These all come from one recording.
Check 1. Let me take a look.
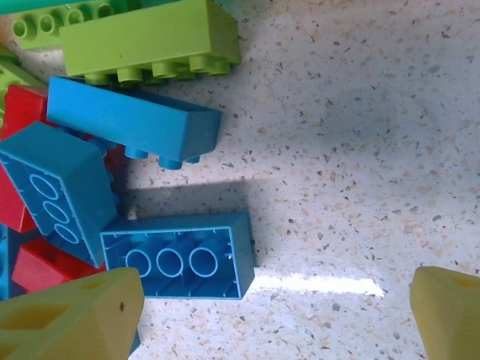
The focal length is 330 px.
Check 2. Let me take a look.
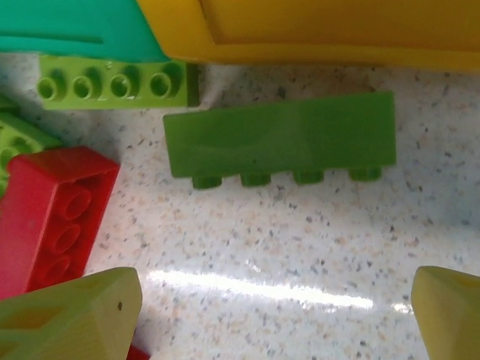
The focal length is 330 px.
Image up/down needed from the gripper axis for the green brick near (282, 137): up
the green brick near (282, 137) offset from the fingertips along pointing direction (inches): 0.6
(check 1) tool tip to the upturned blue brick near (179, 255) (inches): 2.4
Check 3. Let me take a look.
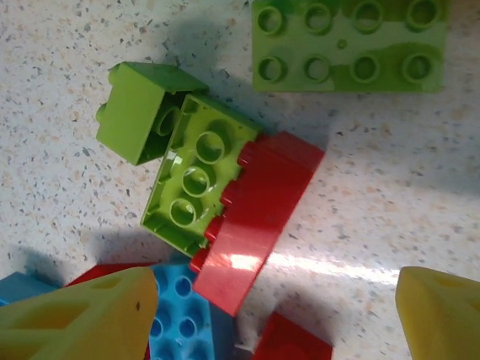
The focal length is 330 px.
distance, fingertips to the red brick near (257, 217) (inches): 0.9
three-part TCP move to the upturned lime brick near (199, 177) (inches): left 1.2, up 0.2, forward 2.0
